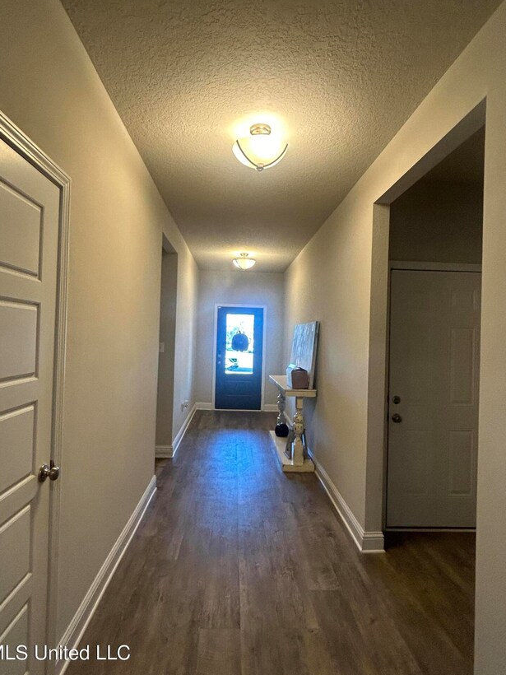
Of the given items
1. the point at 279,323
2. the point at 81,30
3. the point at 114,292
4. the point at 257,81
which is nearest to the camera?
the point at 81,30

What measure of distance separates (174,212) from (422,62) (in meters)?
2.68

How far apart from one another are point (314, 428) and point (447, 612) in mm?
2404

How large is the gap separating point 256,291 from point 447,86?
594 cm

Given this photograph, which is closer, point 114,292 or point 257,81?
point 257,81

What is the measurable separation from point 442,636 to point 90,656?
1586mm

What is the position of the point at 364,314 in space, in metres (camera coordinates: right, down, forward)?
(0.77, -0.16, 2.83)

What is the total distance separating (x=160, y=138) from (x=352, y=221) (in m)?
1.56

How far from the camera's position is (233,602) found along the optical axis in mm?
2117

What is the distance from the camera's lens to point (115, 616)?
1977 millimetres

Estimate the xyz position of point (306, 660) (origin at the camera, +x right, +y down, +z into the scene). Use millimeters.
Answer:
(228, 1380, 1754)

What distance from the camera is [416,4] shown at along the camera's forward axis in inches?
56.3

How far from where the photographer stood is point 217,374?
25.0 feet

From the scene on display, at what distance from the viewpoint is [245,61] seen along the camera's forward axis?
1.74m

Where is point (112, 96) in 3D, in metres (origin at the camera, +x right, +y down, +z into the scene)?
(-0.70, -1.20, 2.01)

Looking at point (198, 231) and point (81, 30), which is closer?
point (81, 30)

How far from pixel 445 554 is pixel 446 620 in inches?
28.9

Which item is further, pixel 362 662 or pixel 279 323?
pixel 279 323

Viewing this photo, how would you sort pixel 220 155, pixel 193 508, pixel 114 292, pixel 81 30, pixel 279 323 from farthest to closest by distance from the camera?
pixel 279 323 → pixel 193 508 → pixel 220 155 → pixel 114 292 → pixel 81 30

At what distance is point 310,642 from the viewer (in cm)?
186

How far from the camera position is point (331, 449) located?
3720 millimetres

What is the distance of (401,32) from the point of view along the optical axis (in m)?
1.56

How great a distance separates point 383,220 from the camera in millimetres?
2710
